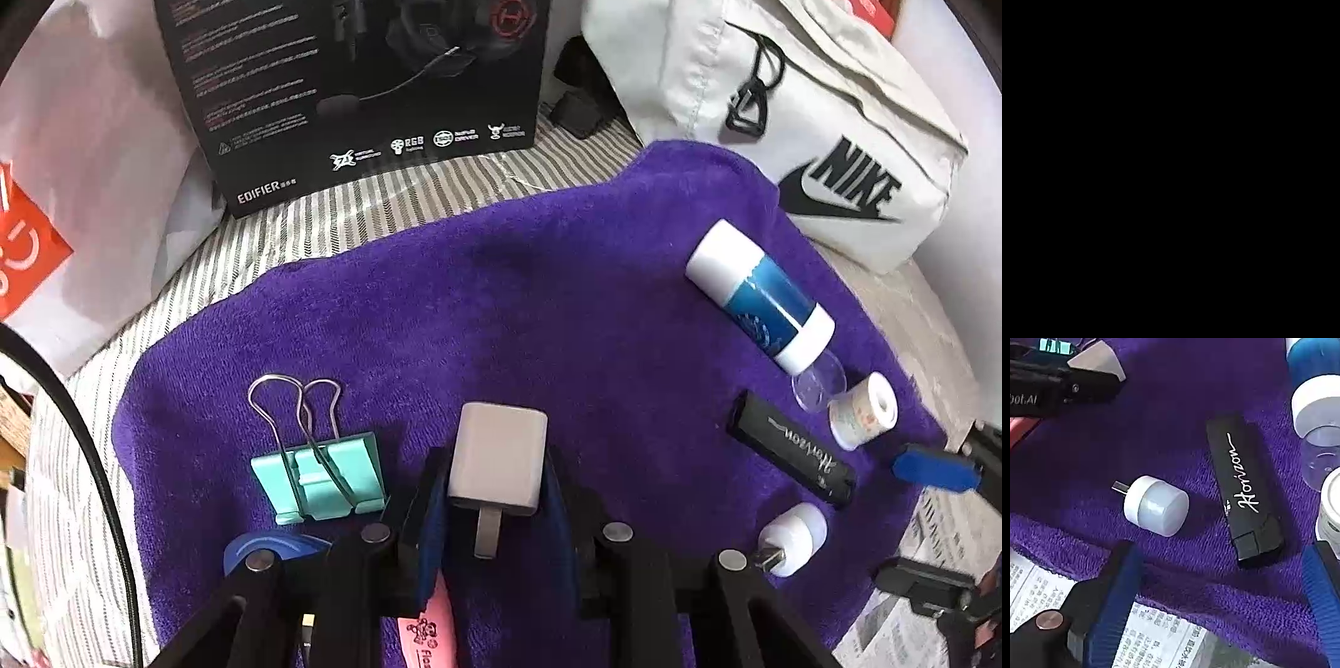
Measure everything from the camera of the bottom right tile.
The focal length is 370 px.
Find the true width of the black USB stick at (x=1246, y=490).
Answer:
2.2 cm
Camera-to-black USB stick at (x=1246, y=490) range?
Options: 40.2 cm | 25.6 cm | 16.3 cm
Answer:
16.3 cm
